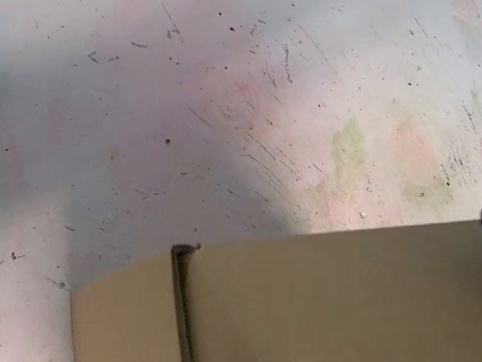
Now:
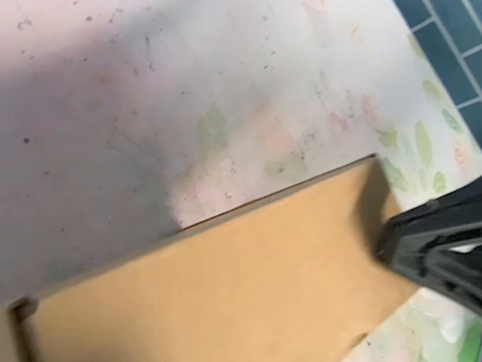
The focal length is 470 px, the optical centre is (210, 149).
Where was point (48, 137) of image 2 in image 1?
[187, 139]
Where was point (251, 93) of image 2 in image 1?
[391, 111]
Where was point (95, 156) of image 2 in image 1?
[229, 162]
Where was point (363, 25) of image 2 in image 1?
out of view
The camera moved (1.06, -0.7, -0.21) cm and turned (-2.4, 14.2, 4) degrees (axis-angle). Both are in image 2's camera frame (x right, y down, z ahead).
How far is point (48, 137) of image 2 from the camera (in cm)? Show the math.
In image 1: (187, 139)
Lens distortion: small
Corrected for the turn = (187, 139) rotated by (2.4, -14.2, -4) degrees = (65, 124)
Shift in x = 65 - 48 = 17 px
Pixels from centre = 65 - 210 = -145 px
Depth = (focal length · move right - pixels from centre · move ahead) / shift = (470 · 1.06 - (-145) · (-0.21)) / 17 = (498.2 - 30.45) / 17 = 467.75 / 17 = 27.5 cm
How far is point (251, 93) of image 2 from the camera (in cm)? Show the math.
In image 1: (391, 111)
Lens distortion: small
Corrected for the turn = (391, 111) rotated by (2.4, -14.2, -4) degrees = (264, 86)
Shift in x = 264 - 251 = 13 px
Pixels from centre = 264 - 210 = 54 px
Depth = (focal length · move right - pixels from centre · move ahead) / shift = (470 · 1.06 - 54 · (-0.21)) / 13 = (498.2 - (-11.34)) / 13 = 509.54 / 13 = 39.2 cm
